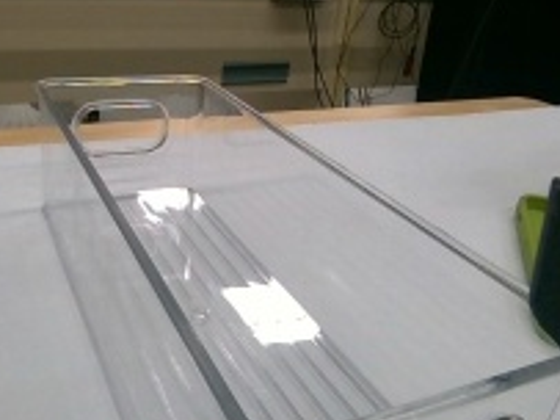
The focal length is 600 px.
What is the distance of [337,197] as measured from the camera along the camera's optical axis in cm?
24.1

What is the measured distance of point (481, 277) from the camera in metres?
0.187

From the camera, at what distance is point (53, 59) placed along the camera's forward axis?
4.637 feet

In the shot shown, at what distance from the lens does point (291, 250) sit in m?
0.279

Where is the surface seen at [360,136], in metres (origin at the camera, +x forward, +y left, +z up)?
(0.521, -0.066, 0.063)

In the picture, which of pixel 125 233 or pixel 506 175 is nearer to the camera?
pixel 125 233

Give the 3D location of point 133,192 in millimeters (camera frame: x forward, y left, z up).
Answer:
(359, 90, 11)

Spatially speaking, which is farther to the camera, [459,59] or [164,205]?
[459,59]

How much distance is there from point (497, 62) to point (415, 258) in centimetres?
156.0

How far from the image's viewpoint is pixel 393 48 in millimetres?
1935

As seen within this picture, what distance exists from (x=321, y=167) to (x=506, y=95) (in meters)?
1.562

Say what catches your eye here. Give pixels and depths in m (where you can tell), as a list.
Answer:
- case (531, 216)
- tray (136, 252): 0.161 m

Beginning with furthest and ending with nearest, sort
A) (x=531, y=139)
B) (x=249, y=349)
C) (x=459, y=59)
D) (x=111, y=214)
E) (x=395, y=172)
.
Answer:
(x=459, y=59)
(x=531, y=139)
(x=395, y=172)
(x=249, y=349)
(x=111, y=214)

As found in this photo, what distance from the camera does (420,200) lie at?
0.417 metres

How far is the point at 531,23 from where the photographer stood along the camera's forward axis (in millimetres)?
1589

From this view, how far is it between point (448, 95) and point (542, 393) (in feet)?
5.299

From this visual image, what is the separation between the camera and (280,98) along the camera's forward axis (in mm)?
1810

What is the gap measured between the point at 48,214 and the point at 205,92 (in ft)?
0.367
